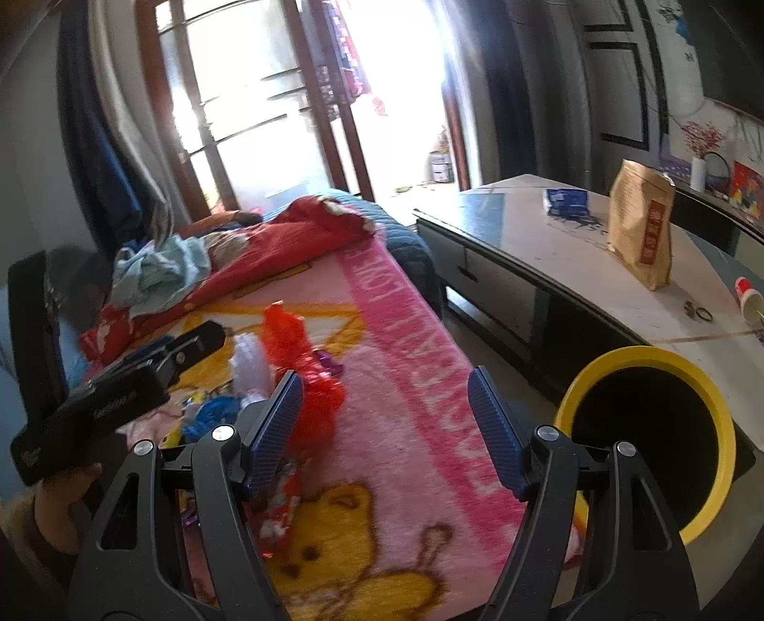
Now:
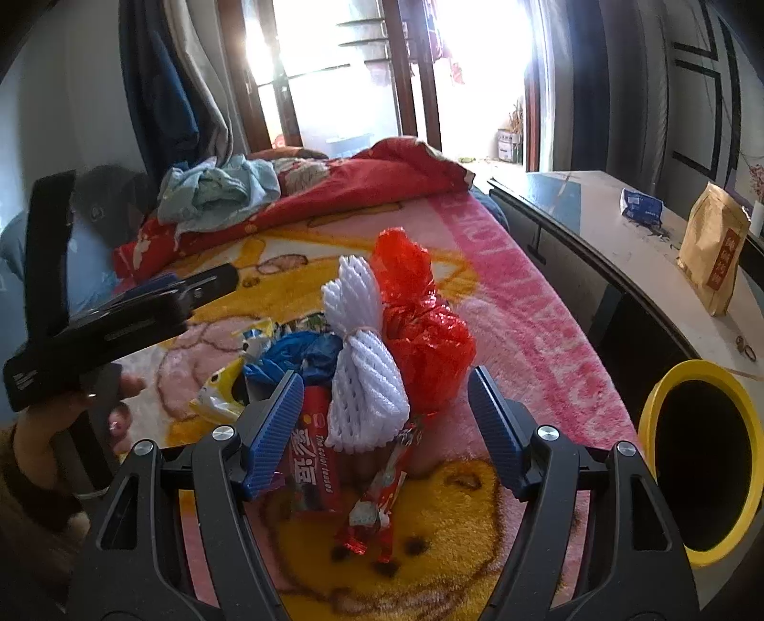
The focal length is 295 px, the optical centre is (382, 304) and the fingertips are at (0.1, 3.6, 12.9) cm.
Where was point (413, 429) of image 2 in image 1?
[293, 463]
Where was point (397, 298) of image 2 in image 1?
[282, 361]
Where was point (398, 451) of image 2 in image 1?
[283, 481]
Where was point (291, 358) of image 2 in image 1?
[214, 418]
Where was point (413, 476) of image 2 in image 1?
[305, 498]
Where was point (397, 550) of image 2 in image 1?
[297, 556]
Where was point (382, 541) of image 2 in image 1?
[283, 550]
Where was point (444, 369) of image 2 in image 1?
[313, 415]
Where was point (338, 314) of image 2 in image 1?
[238, 381]
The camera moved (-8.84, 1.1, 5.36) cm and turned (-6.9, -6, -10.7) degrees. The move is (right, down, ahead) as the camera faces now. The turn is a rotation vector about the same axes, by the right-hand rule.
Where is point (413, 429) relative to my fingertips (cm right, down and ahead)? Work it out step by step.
Match in image 1: (293, 463)
Lens distortion: too large to triangulate
Depth ≈ 17.3 cm
Right of the camera ≈ 1.9 cm
Down from the camera ≈ 7.9 cm
From the fingertips = (right, down, depth) - fingertips = (1.9, 7.9, 17.3) - (0.1, 3.6, 12.9) = (1.8, 4.3, 4.4) cm
Between the fingers? no
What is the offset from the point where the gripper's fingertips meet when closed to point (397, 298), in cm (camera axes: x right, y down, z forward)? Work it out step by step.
Match in image 1: (282, 361)
Lens distortion: too large to triangulate
Depth ≈ 23.6 cm
Right of the camera = (x - centre x) × depth / focal length = (397 - 382) × 23.6 / 295 = 1.2 cm
Down from the camera = (y - centre y) × depth / focal length = (298 - 304) × 23.6 / 295 = -0.5 cm
From the fingertips = (right, down, depth) - fingertips = (1.2, -0.5, 23.6) - (0.1, 3.6, 12.9) = (1.1, -4.1, 10.7) cm
Between the fingers? no
